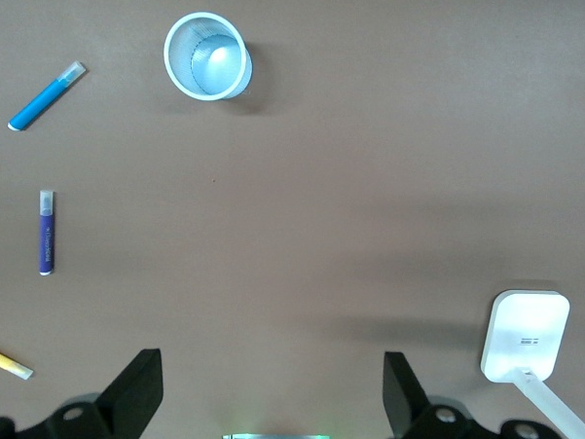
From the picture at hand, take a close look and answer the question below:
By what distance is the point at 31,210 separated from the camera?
560mm

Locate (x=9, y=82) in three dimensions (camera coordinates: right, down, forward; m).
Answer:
(-0.379, -0.184, 0.512)

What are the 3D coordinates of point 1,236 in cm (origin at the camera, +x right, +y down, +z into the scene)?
(-43.7, 2.5, 57.2)

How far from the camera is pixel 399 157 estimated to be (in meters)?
0.53

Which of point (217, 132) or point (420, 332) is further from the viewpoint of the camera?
point (420, 332)

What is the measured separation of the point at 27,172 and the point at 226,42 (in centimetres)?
34.0

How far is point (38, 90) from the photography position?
0.51 m

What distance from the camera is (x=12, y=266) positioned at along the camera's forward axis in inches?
23.04

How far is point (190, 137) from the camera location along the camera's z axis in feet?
1.74

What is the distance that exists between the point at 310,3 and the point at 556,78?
34.5cm

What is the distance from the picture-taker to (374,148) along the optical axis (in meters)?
0.53

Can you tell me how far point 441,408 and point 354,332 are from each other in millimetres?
523

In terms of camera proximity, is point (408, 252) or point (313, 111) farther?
point (408, 252)

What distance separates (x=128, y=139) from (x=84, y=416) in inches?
19.16

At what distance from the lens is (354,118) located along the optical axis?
518 mm

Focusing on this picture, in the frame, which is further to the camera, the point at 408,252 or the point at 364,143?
the point at 408,252

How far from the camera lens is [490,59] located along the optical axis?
0.49m

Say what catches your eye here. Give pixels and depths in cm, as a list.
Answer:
- blue marker (45,96): 50.5 cm
- purple marker (46,233): 56.1 cm
- white block (526,335): 59.1 cm
- pale blue cup (205,56): 49.3 cm
